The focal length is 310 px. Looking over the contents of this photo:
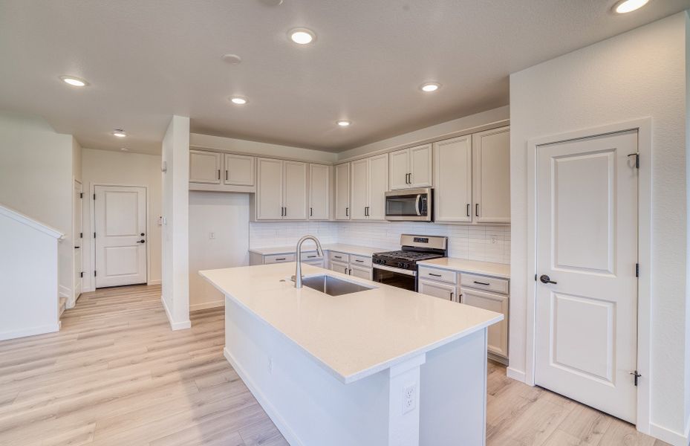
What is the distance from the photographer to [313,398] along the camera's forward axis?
5.66ft

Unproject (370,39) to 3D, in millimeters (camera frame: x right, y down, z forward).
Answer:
(172, -1215, 2074)

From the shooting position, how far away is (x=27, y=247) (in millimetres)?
3703

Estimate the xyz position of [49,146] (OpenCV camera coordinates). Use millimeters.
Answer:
(-4317, -1112, 4582)

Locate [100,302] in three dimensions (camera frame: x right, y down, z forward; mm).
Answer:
(-3876, 1267, 4977)

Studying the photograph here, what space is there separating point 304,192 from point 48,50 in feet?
11.0

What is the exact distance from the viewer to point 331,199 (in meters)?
5.47

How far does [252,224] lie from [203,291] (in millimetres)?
1225

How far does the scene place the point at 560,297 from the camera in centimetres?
238

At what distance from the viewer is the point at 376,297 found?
2053 mm

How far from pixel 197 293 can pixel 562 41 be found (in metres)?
4.98

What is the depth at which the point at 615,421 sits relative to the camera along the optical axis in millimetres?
2109

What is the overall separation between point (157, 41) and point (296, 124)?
6.76 ft

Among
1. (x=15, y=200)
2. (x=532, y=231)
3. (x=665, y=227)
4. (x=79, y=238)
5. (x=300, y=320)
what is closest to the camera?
(x=300, y=320)

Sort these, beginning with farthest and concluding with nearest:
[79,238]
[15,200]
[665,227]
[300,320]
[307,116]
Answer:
[79,238] → [15,200] → [307,116] → [665,227] → [300,320]

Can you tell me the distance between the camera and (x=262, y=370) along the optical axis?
7.66 feet

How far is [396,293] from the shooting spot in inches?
85.5

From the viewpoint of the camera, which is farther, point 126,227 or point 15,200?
point 126,227

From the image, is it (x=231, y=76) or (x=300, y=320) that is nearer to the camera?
(x=300, y=320)

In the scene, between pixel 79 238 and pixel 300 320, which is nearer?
pixel 300 320

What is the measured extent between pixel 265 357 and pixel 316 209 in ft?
10.8

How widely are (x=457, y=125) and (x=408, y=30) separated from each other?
2.13 metres

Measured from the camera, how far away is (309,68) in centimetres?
249
